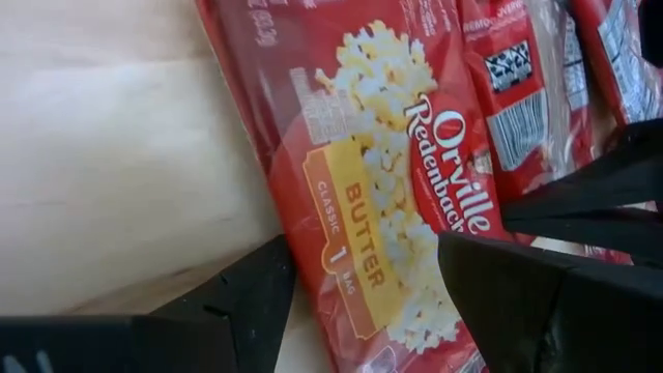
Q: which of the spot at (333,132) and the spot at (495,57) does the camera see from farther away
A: spot at (495,57)
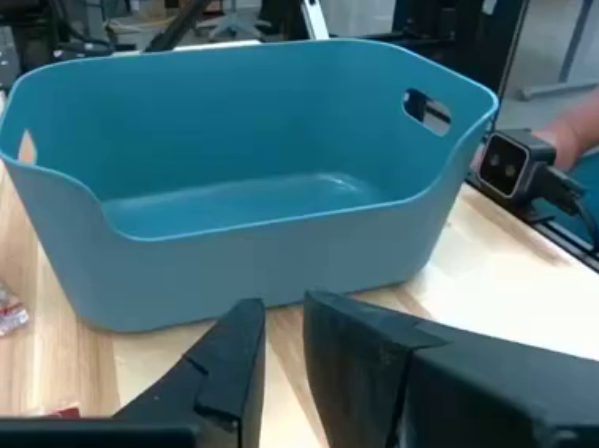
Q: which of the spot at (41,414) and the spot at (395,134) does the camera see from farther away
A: spot at (395,134)
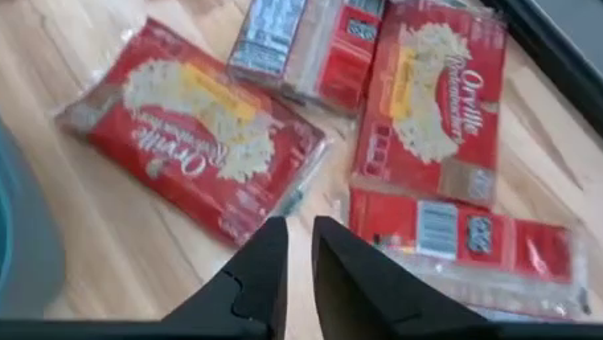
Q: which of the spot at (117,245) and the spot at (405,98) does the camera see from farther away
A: spot at (405,98)
